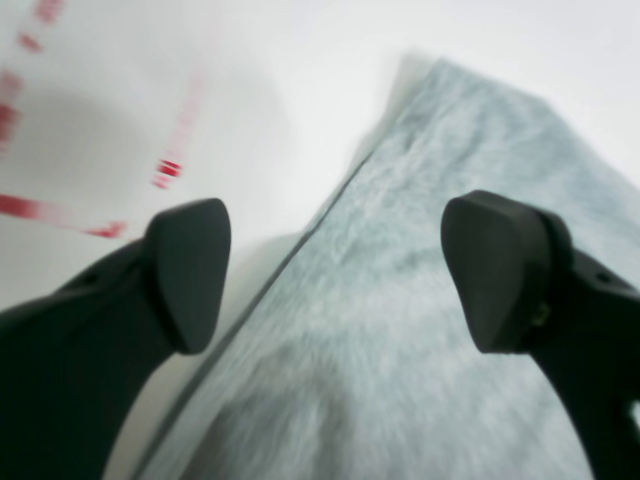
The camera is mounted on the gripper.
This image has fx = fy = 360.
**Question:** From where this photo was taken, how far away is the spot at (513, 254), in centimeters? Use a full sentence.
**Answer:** The spot at (513, 254) has a depth from the camera of 7.1cm.

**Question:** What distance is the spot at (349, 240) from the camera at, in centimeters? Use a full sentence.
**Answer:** Relative to the camera, the spot at (349, 240) sits at a depth of 20.1cm.

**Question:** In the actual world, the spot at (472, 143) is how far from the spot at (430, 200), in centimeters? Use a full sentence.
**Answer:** Measured in 3D, the distance from the spot at (472, 143) to the spot at (430, 200) is 5.2cm.

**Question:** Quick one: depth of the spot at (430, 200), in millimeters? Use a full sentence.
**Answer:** In camera coordinates, the spot at (430, 200) has a depth of 215mm.

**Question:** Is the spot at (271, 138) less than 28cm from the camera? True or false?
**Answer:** True.

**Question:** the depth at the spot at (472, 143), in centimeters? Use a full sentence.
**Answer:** From the lens, the spot at (472, 143) is about 22.7cm away.

